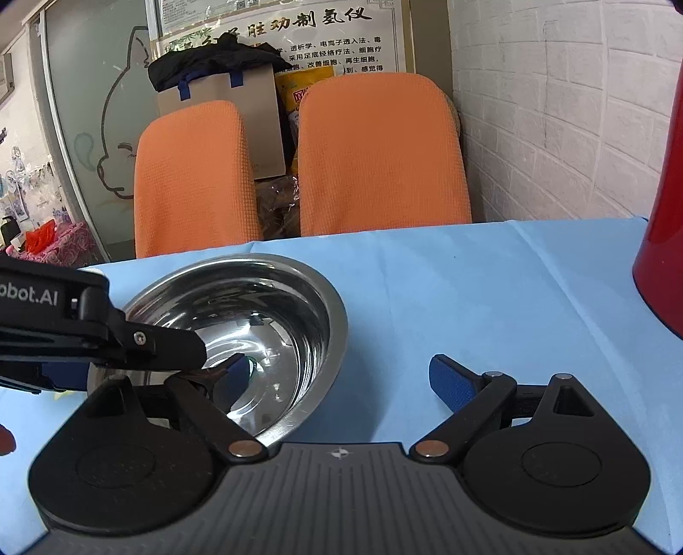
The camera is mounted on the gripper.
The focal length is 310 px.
Does pixel 514,237 appear deeper in the image than pixel 574,481?
1: Yes 2: No
1: Yes
I'd like to know how much farther pixel 436,61 is than pixel 461,293 from where the camera is.
1: 0.321 m 2: 0.691 m
2: 0.691 m
depth of pixel 363,330
1: 0.415 m 2: 0.202 m 3: 0.048 m 4: 0.099 m
2: 0.202 m
How far does the camera sit from pixel 276,10?
1: 0.806 m 2: 1.549 m
1: 0.806 m
